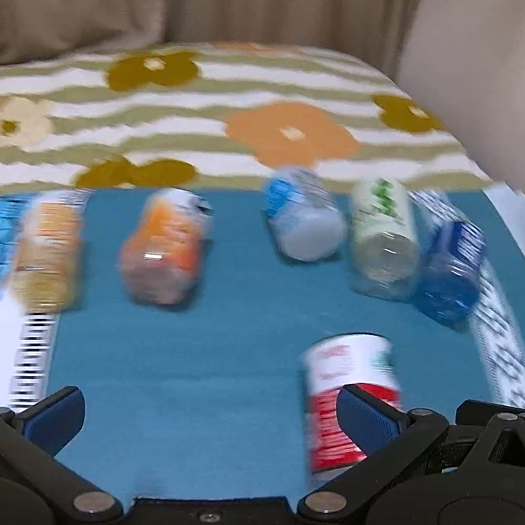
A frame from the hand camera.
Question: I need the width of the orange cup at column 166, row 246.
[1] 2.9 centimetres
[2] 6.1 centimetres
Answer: 2

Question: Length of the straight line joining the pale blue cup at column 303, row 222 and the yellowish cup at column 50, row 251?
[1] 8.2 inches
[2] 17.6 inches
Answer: 1

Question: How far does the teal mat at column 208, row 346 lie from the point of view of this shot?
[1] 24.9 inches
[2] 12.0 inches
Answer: 2

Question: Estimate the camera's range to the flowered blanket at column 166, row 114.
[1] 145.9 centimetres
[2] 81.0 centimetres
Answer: 2

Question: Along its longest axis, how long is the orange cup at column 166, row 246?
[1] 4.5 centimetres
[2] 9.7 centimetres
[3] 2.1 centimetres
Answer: 2

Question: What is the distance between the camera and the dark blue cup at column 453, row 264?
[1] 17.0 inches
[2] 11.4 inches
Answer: 2

